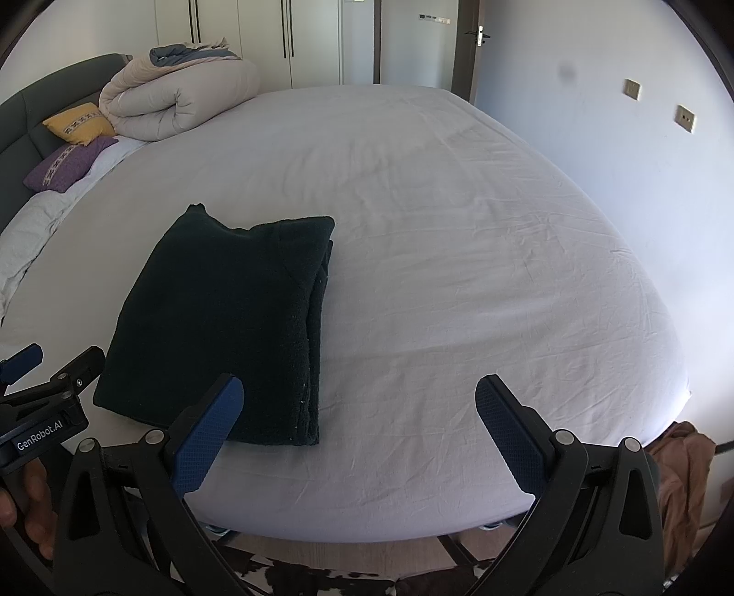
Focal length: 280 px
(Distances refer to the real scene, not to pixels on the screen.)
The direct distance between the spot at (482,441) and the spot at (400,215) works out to 25.5 centimetres.
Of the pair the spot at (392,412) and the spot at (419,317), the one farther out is the spot at (419,317).
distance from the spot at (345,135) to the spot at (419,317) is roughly 46.9 centimetres
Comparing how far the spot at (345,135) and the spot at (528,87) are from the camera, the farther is the spot at (528,87).
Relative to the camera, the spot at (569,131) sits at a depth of 95.1 centimetres.
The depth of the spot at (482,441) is 17.2 centimetres.
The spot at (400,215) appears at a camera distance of 32.5 centimetres.
